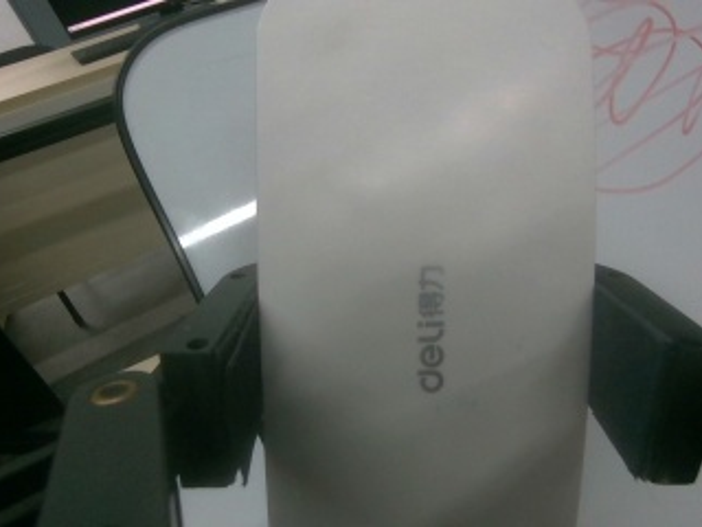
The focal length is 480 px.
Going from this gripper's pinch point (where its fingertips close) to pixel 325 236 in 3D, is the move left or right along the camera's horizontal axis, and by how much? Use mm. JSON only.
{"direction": "left", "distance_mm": 20}

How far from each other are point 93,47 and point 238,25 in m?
1.462

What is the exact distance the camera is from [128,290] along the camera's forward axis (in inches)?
70.26

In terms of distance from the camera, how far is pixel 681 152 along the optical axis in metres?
0.193

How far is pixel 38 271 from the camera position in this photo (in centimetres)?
132.0

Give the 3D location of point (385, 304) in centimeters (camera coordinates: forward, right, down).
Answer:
(8.4, 0.6, 0.7)

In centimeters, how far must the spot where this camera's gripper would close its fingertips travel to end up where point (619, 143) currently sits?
13.6

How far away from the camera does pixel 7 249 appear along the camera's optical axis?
4.126 ft

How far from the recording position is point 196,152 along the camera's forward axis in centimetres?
16.9

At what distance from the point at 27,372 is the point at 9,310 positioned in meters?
0.329

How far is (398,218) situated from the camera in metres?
0.084

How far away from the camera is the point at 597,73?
0.193m

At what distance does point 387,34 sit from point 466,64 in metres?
0.015

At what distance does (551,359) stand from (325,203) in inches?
1.97

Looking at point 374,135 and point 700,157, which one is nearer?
point 374,135

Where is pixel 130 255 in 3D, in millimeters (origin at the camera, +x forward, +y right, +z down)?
(1372, -622, -22)

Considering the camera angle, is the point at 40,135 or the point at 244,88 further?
the point at 40,135

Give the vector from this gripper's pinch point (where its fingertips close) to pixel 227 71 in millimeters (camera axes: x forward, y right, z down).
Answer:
(62, -61, -76)

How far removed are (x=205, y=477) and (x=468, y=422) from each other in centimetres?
4.5

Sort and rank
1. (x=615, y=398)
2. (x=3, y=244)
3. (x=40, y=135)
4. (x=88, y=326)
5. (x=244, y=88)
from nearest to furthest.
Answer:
(x=615, y=398) → (x=244, y=88) → (x=40, y=135) → (x=3, y=244) → (x=88, y=326)

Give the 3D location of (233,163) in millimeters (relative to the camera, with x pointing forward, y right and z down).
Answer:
(170, -41, -35)

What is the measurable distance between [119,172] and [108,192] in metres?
0.062

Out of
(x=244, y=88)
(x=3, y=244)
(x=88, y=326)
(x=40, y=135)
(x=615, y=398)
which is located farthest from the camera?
(x=88, y=326)

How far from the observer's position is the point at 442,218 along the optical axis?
83mm

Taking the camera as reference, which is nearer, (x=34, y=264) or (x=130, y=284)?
(x=34, y=264)

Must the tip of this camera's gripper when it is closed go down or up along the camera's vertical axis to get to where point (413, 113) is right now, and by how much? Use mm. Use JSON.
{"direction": "up", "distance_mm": 33}

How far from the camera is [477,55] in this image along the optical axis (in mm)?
84
